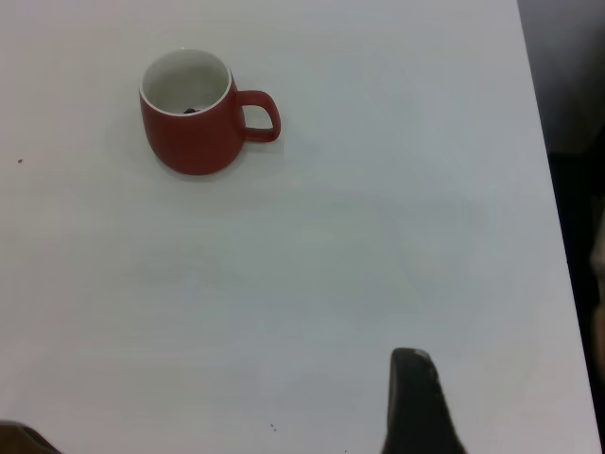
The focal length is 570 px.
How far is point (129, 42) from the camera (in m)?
0.640
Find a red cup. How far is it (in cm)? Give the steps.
Pixel: (189, 124)
Endpoints: (173, 52), (232, 161)
Size in the image = √((232 - 173)² + (161 - 52)²) = 124 px
Actual size ≈ 11.1 cm
Depth = focal length · actual size / size in the image = 570 · 11.1 / 124 = 51.0 cm
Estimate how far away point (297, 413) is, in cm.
44.9
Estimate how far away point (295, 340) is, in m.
0.477
